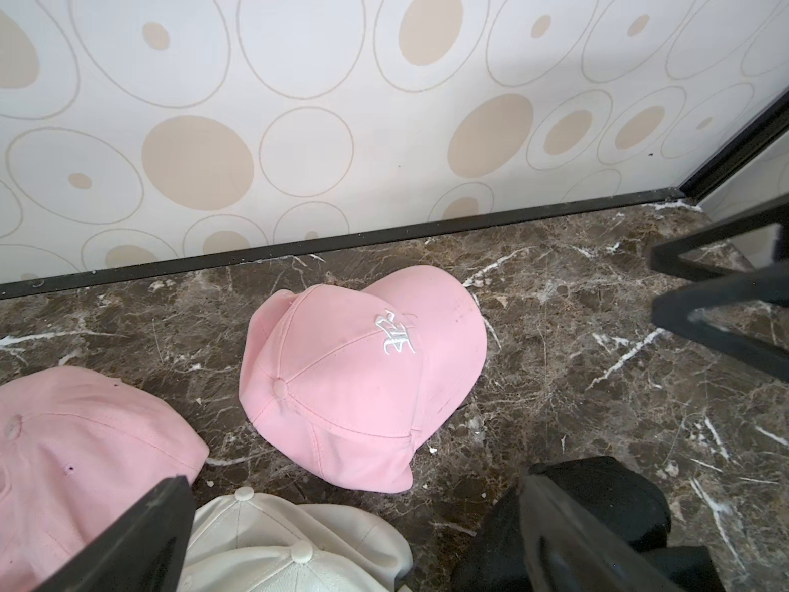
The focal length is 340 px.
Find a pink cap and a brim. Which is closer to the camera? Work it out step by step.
Pink cap: at (362, 366), depth ≈ 27.1 cm
Brim: at (429, 296), depth ≈ 36.2 cm
Comparison: 27.1 < 36.2
Closer: pink cap
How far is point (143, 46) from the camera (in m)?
0.257
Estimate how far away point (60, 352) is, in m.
0.345
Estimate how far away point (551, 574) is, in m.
0.082
